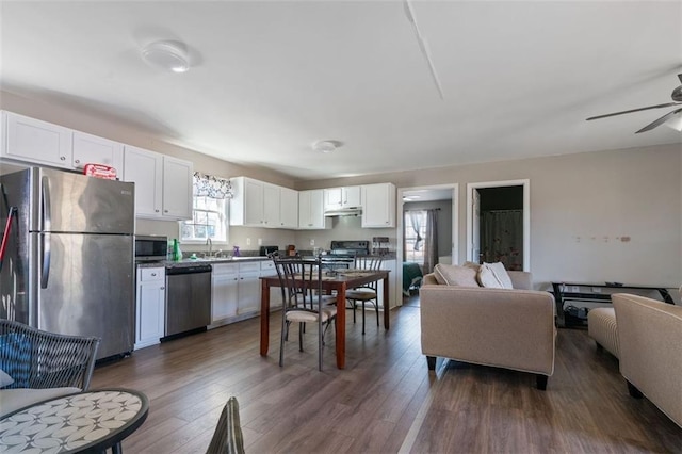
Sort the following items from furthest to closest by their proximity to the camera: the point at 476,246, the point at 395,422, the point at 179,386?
1. the point at 476,246
2. the point at 179,386
3. the point at 395,422

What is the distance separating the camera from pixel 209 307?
4.05m

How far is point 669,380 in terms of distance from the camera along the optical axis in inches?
71.8

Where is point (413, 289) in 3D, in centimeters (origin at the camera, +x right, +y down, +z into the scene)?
(161, 137, 714)

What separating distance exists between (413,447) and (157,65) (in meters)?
2.96

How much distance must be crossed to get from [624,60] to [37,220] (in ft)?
15.1

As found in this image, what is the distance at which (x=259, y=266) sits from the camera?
16.1ft

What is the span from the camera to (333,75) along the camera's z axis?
2570 millimetres

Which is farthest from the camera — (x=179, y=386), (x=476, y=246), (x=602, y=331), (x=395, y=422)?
(x=476, y=246)

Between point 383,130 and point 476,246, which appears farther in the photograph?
point 476,246

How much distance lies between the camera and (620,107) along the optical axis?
10.2ft

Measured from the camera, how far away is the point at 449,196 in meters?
7.87

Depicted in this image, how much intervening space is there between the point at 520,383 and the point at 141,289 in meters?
3.60

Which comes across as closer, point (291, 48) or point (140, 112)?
point (291, 48)

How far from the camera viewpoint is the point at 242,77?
2.60 m

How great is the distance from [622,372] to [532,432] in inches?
42.7

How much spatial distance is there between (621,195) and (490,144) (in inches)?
78.1

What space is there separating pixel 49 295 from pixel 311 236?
4457 millimetres

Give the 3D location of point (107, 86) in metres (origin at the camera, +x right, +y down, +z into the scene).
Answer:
(-1.99, -1.19, 2.76)

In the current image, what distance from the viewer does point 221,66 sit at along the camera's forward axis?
244 centimetres

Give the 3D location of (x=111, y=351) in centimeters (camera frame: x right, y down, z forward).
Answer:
(-207, 112, 293)

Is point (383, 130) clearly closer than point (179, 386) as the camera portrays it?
No

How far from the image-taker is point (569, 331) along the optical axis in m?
4.02
